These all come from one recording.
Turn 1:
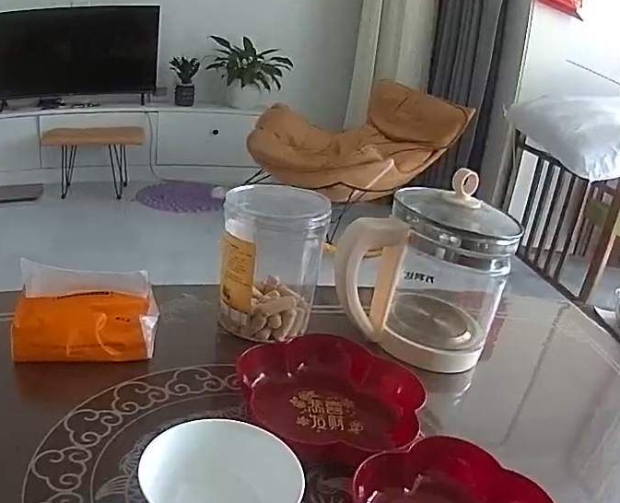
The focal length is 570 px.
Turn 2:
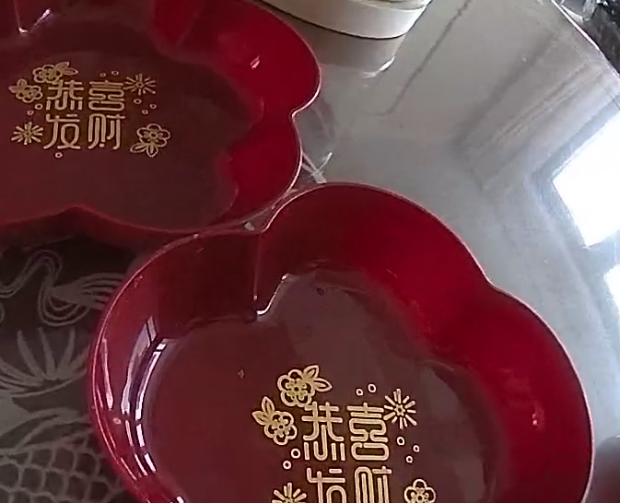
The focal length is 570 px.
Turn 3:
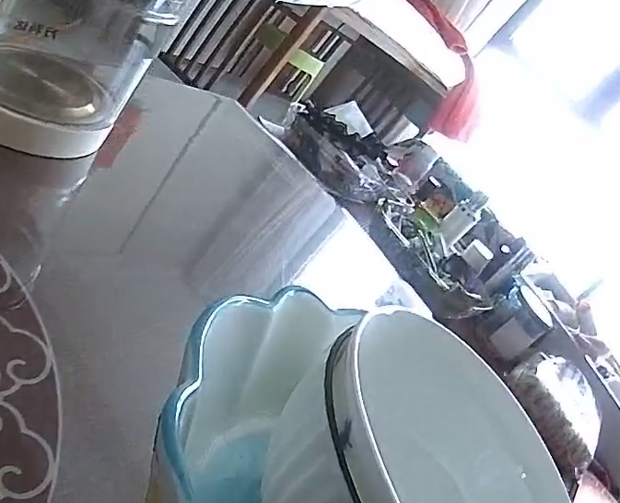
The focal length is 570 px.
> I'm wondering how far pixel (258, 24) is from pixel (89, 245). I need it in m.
1.96m
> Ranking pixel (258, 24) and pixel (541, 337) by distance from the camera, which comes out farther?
pixel (258, 24)
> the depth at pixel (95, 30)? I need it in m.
0.35m
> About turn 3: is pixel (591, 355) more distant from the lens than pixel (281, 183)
yes
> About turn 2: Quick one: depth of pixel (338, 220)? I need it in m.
0.20m
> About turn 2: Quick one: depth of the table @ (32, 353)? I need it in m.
0.17m
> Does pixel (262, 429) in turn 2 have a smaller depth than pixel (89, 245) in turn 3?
yes
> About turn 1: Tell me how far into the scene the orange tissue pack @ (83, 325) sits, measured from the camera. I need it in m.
0.52m
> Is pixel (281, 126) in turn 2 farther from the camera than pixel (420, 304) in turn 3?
no
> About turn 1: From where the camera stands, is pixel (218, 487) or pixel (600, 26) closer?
pixel (218, 487)
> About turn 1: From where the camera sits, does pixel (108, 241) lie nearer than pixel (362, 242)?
no
